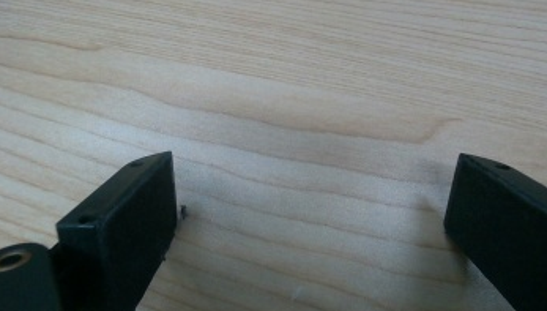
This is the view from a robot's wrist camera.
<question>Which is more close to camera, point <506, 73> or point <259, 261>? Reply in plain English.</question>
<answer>Point <259, 261> is in front.</answer>
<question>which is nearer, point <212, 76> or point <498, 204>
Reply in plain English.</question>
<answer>I'd say point <498, 204>.</answer>
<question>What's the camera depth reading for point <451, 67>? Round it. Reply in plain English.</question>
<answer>It's 0.13 metres away.</answer>
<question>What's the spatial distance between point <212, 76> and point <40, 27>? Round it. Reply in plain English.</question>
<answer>I get 0.08 metres.</answer>
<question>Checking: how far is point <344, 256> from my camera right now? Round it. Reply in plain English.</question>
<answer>About 0.10 metres from the camera.</answer>
